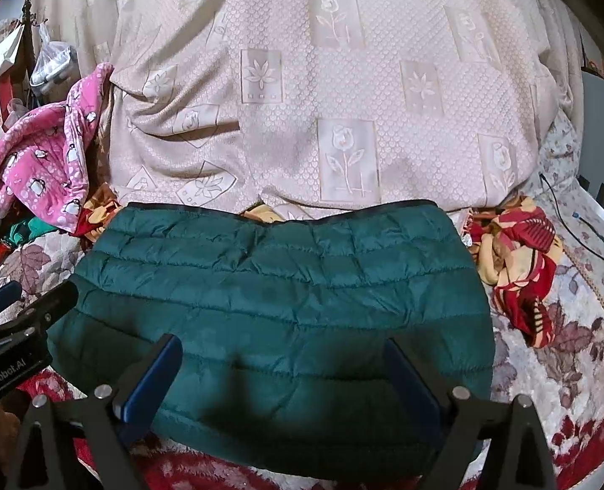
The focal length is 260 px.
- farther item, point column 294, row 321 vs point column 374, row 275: point column 374, row 275
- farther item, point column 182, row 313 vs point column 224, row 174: point column 224, row 174
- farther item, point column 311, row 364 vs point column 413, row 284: point column 413, row 284
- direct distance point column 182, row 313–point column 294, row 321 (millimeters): 84
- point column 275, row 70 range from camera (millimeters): 420
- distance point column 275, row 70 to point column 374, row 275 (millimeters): 436
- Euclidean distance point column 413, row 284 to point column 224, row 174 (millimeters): 433
